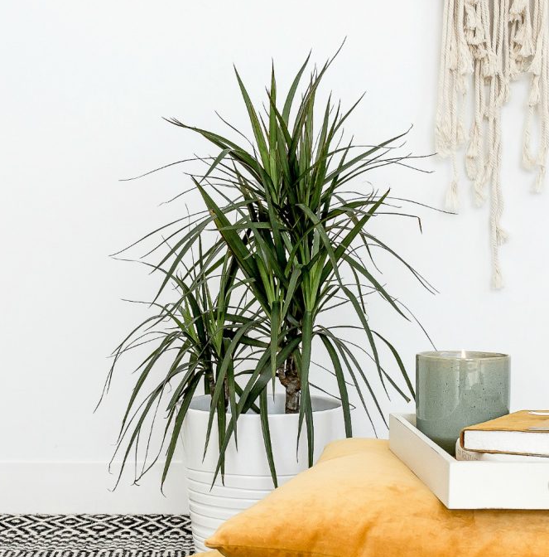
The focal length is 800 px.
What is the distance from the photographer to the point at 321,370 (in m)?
1.71

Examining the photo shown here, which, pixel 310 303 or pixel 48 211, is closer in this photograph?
pixel 310 303

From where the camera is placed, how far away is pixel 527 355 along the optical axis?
5.64 ft

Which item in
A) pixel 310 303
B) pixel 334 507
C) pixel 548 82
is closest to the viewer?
pixel 334 507

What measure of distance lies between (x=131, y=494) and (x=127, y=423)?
0.52ft

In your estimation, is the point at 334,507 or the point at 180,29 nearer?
the point at 334,507

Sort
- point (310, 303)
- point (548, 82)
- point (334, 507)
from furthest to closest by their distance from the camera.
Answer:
point (548, 82)
point (310, 303)
point (334, 507)

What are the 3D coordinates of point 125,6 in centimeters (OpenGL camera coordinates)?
(-32, 58, -173)

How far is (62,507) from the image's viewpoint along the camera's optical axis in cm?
171

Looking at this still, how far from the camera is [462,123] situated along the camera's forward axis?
1694mm

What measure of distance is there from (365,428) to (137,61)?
92 centimetres

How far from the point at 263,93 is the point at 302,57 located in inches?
4.3

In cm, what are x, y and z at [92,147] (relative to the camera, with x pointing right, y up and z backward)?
(-39, 28, -173)

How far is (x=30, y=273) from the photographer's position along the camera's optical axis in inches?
68.1

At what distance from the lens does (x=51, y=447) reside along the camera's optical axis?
172cm

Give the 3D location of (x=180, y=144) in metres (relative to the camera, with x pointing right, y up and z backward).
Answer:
(-0.20, 0.29, -1.74)

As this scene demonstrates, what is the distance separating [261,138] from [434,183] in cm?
53

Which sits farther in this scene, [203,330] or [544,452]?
[203,330]

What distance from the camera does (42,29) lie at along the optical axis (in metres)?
1.73

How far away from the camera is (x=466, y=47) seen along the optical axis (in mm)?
1674

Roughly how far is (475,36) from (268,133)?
0.59 metres

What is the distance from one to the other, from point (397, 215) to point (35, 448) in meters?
0.93

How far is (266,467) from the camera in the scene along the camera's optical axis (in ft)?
4.28
